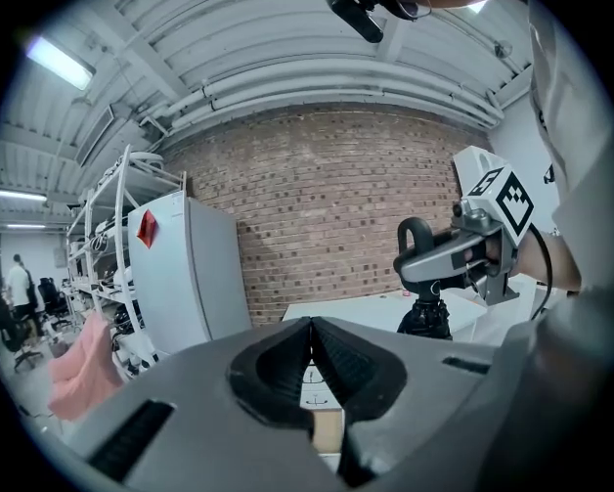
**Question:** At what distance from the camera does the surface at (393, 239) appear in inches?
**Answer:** 43.9 inches

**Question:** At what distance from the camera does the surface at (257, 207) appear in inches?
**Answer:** 45.5 inches

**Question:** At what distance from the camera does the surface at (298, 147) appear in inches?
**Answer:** 44.3 inches

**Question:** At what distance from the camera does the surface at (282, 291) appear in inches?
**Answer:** 46.2 inches

